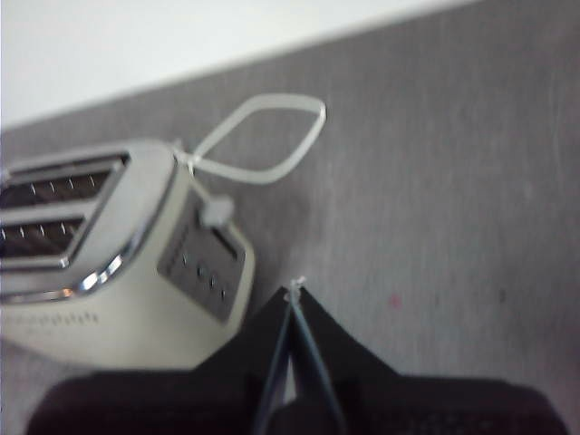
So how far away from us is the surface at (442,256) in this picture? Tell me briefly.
Close to 39.2cm.
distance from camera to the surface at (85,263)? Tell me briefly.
Maybe 28.0cm.
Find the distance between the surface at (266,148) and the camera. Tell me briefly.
The camera is 58.6cm from the surface at (266,148).
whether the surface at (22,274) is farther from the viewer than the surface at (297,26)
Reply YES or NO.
NO
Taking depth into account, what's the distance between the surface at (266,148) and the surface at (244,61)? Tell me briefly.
27.1cm
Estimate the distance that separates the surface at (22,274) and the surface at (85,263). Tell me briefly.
Around 5.6cm.
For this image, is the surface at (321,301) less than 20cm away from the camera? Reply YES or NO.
NO
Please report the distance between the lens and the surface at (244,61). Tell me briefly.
It's roughly 76.8cm from the lens.
